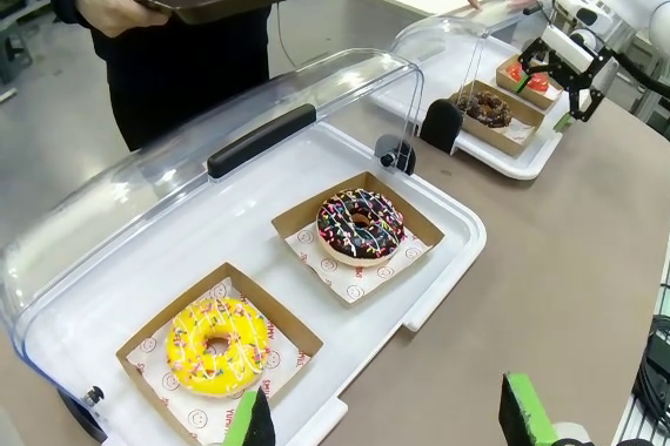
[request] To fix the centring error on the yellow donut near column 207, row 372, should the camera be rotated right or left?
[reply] left
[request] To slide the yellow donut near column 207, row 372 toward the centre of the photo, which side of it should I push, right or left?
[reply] left
